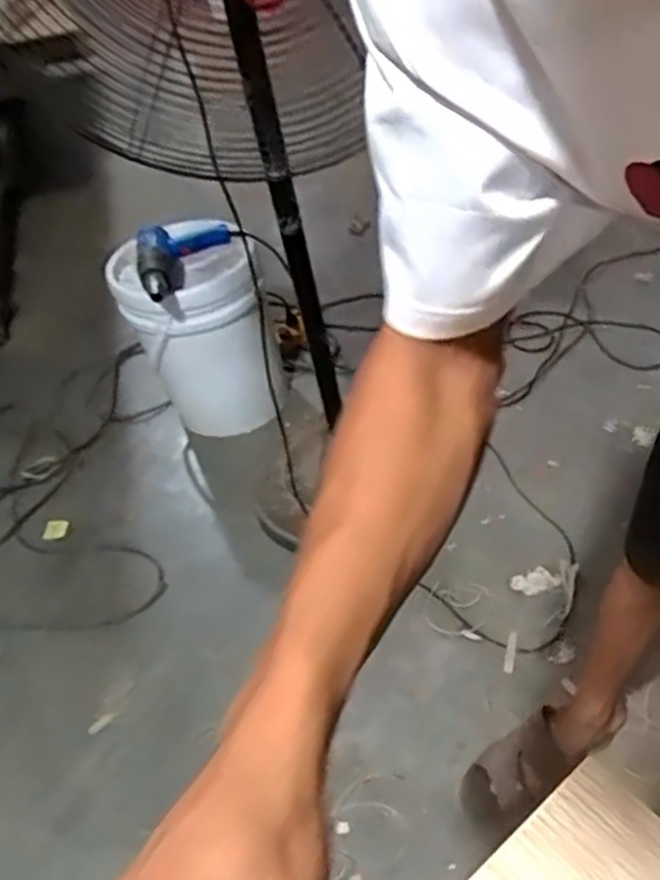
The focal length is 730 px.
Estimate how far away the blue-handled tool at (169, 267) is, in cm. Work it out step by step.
Edge pixels: (148, 296), (226, 223)
Physical size parallel to the image plane: about 21.5 cm
Size in pixels = sqrt((226 - 148)^2 + (296 - 223)^2) = 107 px
Distance = focal length * physical size / size in pixels = 730 * 21.5 / 107 = 146.7 cm
